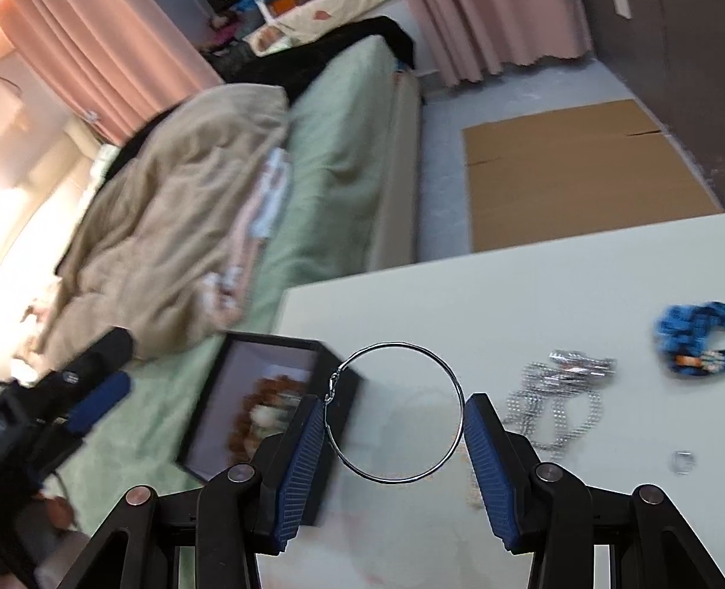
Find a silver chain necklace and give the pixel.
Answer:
(555,401)

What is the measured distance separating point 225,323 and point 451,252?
0.65m

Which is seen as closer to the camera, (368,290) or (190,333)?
(368,290)

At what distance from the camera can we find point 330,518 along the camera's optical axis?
8.27 inches

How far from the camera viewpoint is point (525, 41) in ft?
3.70

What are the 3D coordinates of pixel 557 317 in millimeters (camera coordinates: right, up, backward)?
(129, -14, -214)

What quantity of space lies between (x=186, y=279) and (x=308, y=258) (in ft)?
0.51

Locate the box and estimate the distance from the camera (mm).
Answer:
[268,408], 261 mm

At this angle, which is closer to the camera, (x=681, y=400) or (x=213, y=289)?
(x=681, y=400)

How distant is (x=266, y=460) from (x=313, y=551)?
6.99 inches

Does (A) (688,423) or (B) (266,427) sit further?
(B) (266,427)

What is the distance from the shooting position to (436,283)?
281 mm

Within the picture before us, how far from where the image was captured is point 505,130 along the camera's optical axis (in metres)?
1.09

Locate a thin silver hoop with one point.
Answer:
(448, 378)

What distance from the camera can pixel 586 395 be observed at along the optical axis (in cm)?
17.7

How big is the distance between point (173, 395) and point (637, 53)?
1.47 m

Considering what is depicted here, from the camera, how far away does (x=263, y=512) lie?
6.6cm

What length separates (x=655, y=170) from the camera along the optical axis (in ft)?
2.30

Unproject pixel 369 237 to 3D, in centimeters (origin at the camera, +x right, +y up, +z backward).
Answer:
(1.2, 9.9, -62.4)

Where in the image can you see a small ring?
[683,462]

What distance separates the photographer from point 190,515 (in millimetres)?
65

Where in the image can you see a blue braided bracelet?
[708, 336]
